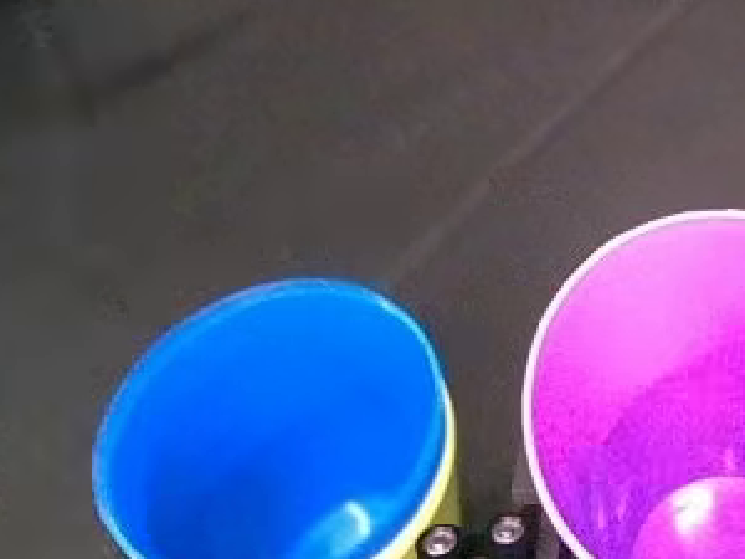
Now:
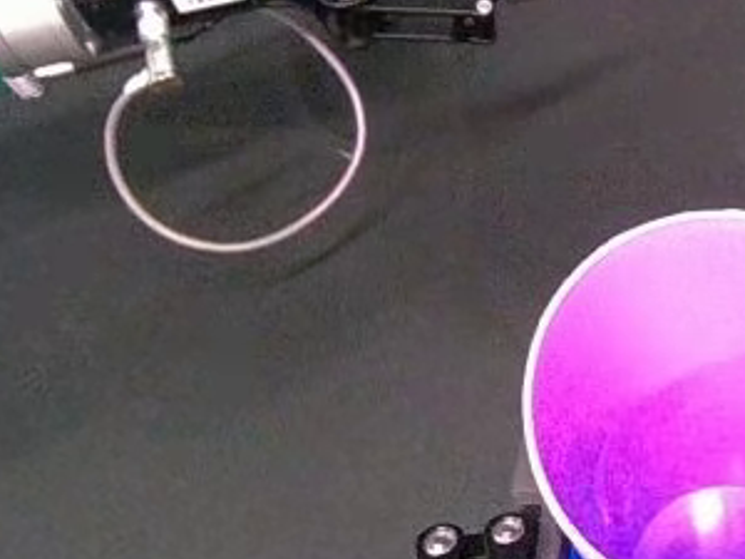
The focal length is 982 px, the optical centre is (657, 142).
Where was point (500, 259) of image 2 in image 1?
[108, 231]
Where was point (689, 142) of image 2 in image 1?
[315, 88]
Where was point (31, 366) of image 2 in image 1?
out of view
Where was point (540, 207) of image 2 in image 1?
[153, 173]
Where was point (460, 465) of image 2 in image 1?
[67, 445]
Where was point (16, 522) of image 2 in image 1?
out of view
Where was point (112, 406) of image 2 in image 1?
out of view
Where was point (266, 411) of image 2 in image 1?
out of view
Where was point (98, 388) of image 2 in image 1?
out of view
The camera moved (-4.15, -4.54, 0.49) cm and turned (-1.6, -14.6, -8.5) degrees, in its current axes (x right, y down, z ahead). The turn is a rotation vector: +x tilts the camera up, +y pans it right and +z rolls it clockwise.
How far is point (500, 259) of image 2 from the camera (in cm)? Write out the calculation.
In image 1: (108, 231)
Lens distortion: small
With the camera's turn undone = (108, 231) rotated by (1.6, 14.6, 8.5) degrees = (396, 139)
Disparity in y = 139 - 259 = -120 px
Pixels from centre = 139 - 142 = -3 px
Depth = (focal length * move down - pixels from centre * move ahead) / disparity = (982 * (-4.54) - (-3) * 0.49) / (-120) = (-4458.28 - (-1.47)) / (-120) = -4456.81 / (-120) = 37.1 cm
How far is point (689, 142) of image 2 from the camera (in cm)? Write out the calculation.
In image 1: (315, 88)
Lens distortion: small
With the camera's turn undone = (315, 88) rotated by (1.6, 14.6, 8.5) degrees = (590, 34)
Disparity in y = 34 - 142 = -108 px
Pixels from centre = 34 - 142 = -108 px
Depth = (focal length * move down - pixels from centre * move ahead) / disparity = (982 * (-4.54) - (-108) * 0.49) / (-108) = (-4458.28 - (-52.92)) / (-108) = -4405.36 / (-108) = 40.8 cm
